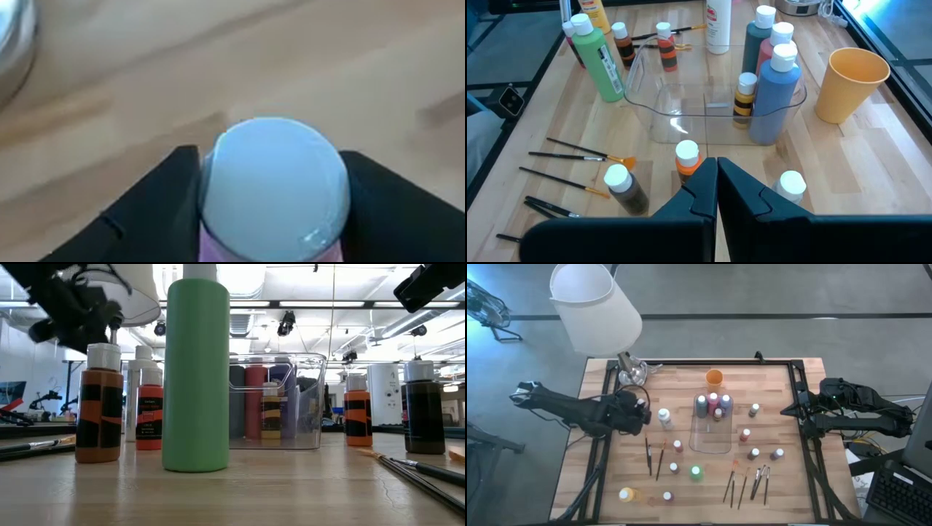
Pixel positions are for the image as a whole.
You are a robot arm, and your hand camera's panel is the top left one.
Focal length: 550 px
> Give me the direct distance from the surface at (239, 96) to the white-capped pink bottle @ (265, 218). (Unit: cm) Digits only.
20.5
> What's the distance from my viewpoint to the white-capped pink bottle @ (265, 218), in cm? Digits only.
9.2
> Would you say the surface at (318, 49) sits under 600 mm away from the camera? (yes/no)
yes
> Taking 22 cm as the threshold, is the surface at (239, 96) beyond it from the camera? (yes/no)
yes
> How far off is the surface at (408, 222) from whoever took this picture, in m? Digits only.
0.077
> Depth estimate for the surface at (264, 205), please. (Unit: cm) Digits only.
9.3
